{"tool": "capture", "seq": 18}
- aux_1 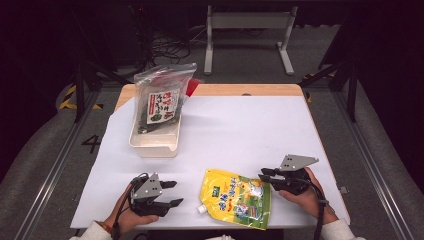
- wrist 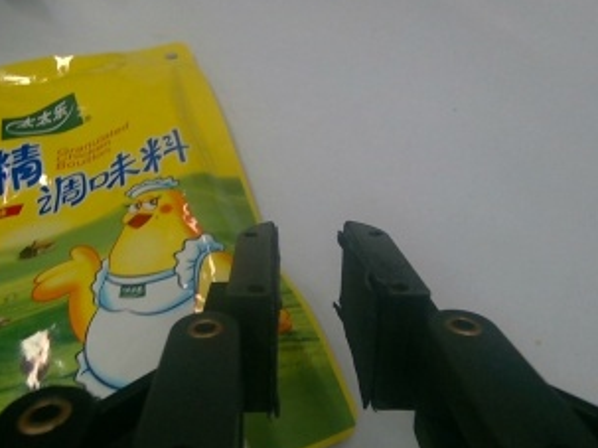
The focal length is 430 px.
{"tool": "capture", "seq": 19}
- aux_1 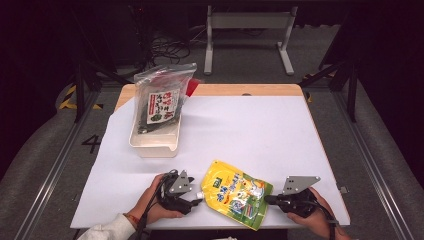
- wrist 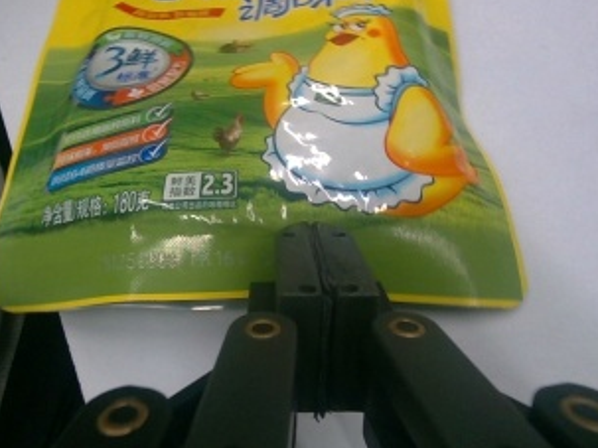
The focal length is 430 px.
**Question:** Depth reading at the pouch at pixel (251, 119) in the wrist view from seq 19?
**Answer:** about 4.5 in

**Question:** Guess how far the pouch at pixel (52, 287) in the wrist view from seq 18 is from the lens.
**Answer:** about 4.9 in

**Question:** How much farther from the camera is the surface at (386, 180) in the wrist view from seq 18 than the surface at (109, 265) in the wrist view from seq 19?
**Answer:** 3.1 in

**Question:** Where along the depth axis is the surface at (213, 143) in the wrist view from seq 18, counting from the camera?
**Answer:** about 6.8 in

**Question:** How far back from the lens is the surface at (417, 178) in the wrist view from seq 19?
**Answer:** about 4.0 in

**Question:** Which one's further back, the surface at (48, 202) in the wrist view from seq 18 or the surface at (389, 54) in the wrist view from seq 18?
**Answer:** the surface at (389, 54) in the wrist view from seq 18

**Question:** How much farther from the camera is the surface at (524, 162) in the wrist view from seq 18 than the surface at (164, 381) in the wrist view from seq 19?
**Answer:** 3.2 in

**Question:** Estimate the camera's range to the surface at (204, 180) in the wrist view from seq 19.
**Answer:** about 4.0 in

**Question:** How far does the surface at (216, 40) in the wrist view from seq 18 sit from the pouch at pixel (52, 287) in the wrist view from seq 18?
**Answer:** about 6.6 in

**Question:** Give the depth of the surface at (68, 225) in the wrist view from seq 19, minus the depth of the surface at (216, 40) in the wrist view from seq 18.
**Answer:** -4.7 in

